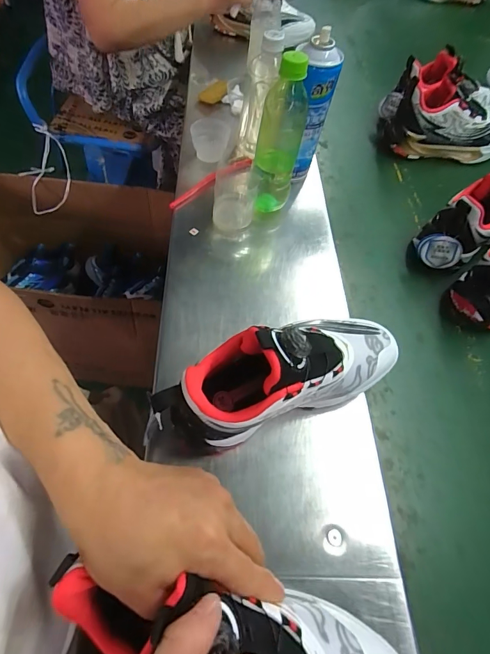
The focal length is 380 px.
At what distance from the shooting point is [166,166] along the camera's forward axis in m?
0.989

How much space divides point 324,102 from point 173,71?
0.539 meters

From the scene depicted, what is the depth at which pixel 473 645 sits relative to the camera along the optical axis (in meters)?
0.382

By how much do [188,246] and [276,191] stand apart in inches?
5.86

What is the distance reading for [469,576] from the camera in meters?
0.405

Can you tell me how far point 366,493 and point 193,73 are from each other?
916 mm

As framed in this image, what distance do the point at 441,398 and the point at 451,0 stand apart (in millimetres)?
1275

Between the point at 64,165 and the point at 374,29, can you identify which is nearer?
the point at 64,165

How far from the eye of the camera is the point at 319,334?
1.290ft

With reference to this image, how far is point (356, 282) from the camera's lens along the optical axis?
55.4 centimetres

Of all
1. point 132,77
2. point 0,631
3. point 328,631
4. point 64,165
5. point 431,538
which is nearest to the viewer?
point 0,631

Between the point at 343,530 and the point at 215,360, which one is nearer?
the point at 215,360

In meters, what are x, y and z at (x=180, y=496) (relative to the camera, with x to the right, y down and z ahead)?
(-0.043, 0.109, 0.258)

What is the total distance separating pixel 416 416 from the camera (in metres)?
0.479

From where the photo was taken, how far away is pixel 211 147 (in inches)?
24.09

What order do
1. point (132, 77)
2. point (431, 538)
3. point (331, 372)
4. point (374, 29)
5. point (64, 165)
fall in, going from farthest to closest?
point (374, 29) > point (64, 165) > point (132, 77) > point (431, 538) > point (331, 372)

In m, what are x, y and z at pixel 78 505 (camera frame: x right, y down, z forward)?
(-0.108, 0.113, 0.249)

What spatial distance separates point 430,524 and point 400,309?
0.847 feet

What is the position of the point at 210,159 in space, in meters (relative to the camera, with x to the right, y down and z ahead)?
(-0.060, -0.285, 0.614)

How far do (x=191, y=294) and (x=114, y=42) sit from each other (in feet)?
1.899

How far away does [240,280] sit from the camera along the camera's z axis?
495mm

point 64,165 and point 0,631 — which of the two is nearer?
point 0,631

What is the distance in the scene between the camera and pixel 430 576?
0.399m
